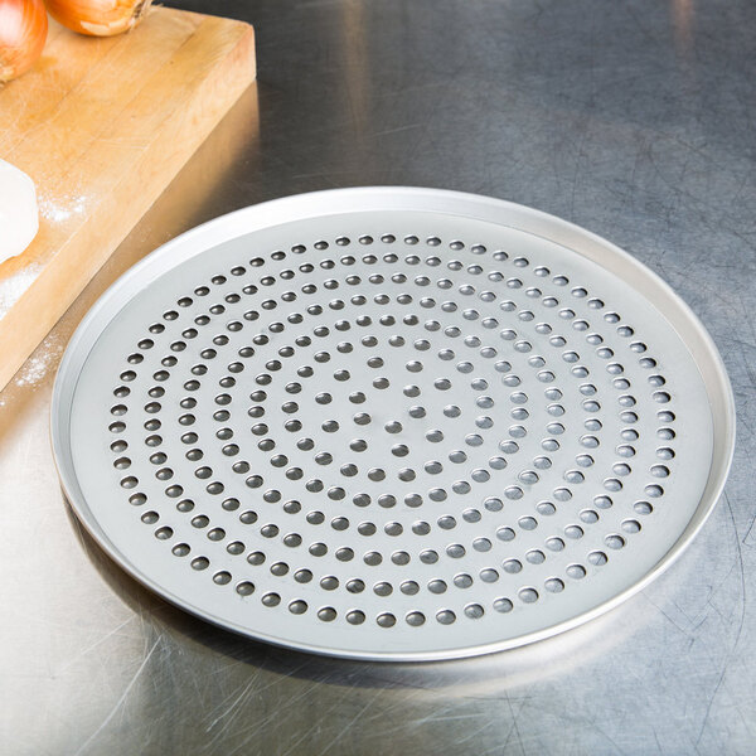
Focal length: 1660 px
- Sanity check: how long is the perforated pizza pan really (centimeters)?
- around 38.0 cm
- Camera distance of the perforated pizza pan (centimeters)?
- I'd estimate 93.3 cm.
